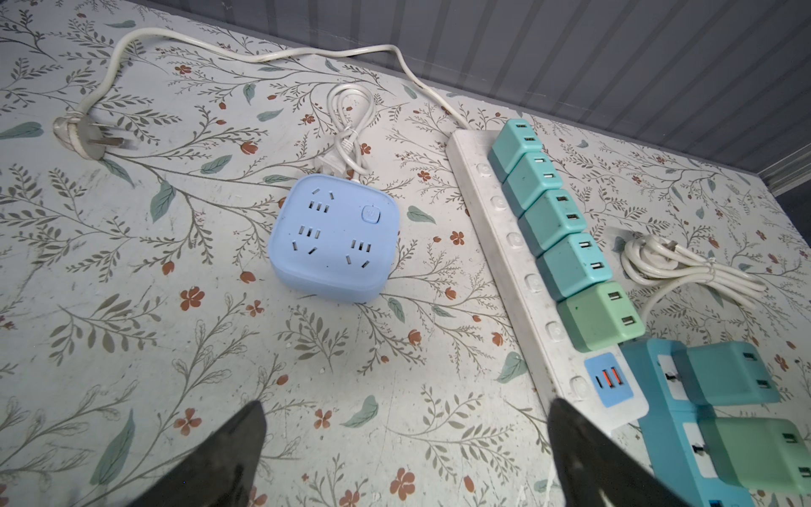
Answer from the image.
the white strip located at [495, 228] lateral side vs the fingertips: right
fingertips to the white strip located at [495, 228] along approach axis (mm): 197
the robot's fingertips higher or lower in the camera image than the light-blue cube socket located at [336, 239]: lower
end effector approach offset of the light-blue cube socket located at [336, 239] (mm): 151
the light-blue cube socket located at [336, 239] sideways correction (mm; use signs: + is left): 54
